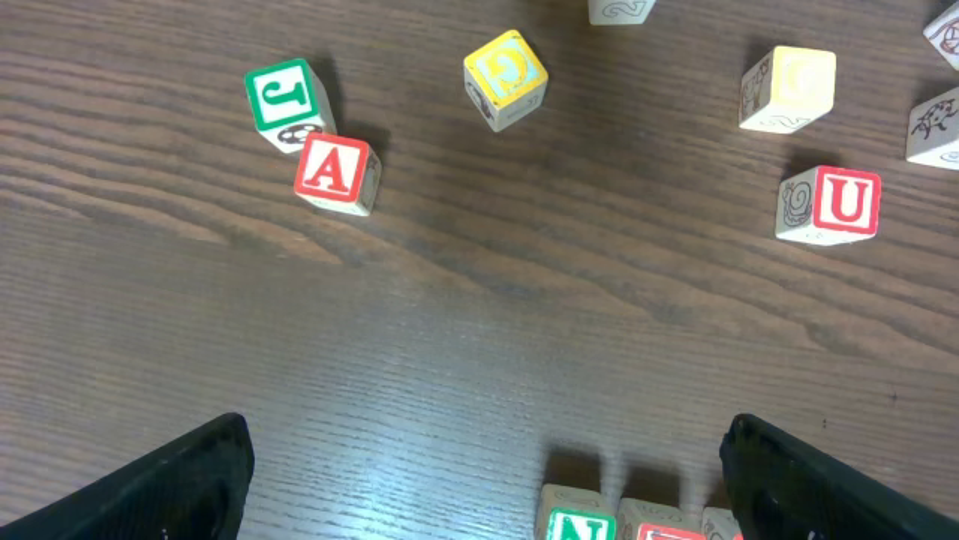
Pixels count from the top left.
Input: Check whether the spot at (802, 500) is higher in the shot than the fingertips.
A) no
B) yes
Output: A)
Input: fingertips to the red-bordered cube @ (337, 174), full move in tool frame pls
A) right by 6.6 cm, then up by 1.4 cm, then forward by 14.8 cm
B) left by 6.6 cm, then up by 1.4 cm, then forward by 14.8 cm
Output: B)
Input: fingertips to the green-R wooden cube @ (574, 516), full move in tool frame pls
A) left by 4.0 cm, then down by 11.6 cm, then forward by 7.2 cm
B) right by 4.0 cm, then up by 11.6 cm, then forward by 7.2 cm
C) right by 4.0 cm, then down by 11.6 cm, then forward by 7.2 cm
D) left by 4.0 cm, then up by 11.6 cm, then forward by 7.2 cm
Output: C)
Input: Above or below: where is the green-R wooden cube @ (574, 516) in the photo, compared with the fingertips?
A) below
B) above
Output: A)
